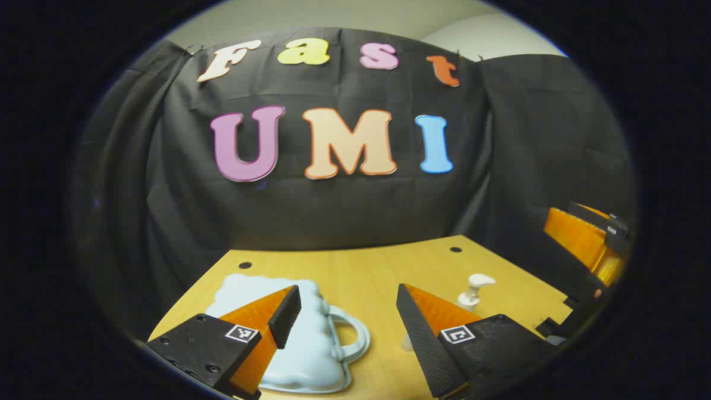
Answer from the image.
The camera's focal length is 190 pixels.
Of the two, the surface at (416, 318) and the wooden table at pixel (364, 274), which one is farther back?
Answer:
I'd go with the wooden table at pixel (364, 274).
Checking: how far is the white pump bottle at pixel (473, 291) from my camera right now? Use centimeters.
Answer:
Depth: 20.1 cm.
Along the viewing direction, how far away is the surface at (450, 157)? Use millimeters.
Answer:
That's 674 mm.
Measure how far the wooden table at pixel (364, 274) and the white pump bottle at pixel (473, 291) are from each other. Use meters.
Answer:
About 0.358 m apart.
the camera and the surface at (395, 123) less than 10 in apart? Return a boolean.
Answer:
False
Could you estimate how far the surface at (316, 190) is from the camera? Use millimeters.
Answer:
Around 612 mm.
